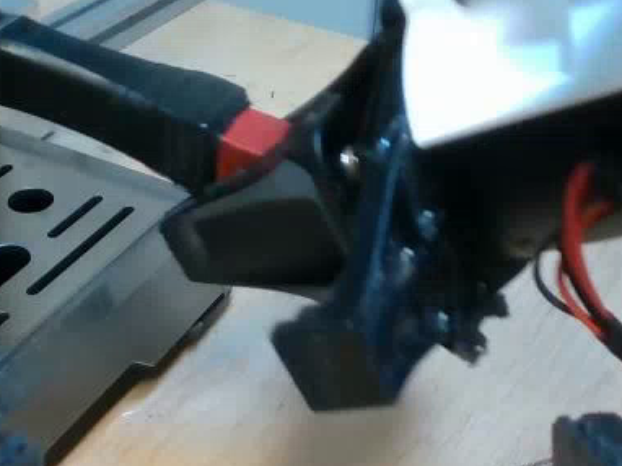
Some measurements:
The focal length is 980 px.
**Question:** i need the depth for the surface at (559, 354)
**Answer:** 17.2in

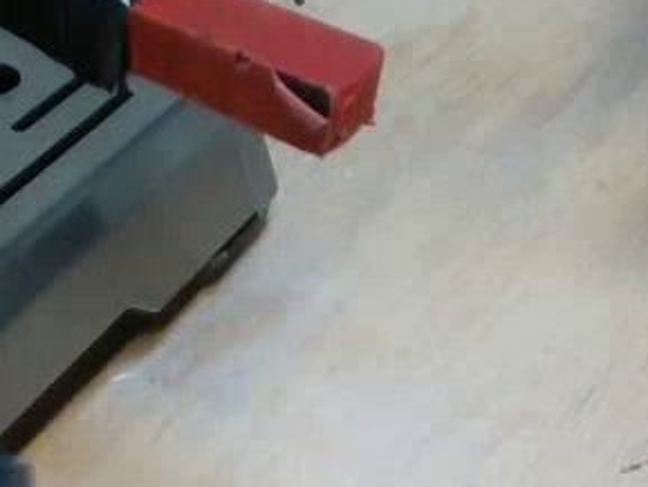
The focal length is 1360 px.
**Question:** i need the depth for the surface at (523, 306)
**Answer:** 16.9in

